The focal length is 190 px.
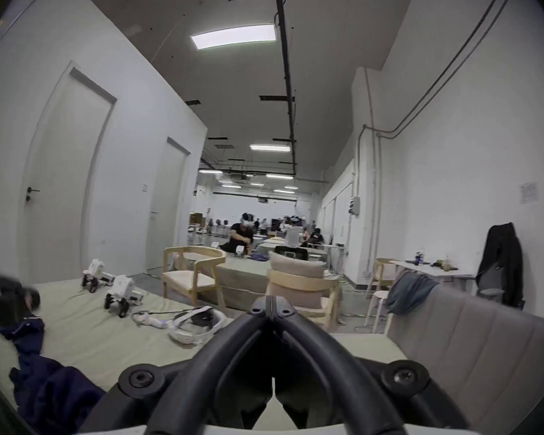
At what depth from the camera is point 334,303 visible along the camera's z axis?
134.2 centimetres

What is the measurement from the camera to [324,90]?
16.226ft

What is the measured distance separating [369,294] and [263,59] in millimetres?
5912

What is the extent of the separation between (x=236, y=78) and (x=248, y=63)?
810 millimetres

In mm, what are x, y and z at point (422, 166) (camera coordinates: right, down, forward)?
(2386, -800, 2338)

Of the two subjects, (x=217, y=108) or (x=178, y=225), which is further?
(x=217, y=108)

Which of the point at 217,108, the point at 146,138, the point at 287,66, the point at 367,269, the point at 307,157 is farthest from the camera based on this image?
the point at 307,157

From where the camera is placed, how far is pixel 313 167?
8.313 metres

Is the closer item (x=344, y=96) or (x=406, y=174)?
(x=406, y=174)

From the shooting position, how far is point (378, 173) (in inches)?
134.18

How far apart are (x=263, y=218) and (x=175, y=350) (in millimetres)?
7391

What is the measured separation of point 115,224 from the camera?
1954mm

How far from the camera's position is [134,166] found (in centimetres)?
215.1

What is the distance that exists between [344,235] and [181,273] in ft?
13.569

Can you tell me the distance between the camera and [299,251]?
5115 millimetres

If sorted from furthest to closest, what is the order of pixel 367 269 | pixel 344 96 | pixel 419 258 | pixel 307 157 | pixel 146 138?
pixel 307 157
pixel 344 96
pixel 367 269
pixel 146 138
pixel 419 258

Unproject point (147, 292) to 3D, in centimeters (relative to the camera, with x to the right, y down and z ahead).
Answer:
(-81.7, 49.6, 102.1)

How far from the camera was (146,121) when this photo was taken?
84.94 inches

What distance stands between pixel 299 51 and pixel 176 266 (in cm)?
527.4

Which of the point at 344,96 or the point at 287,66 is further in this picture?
the point at 344,96

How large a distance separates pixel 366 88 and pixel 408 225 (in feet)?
11.152

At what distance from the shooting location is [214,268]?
1.519m

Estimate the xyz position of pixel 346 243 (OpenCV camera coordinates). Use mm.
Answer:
(1814, 636, 4427)
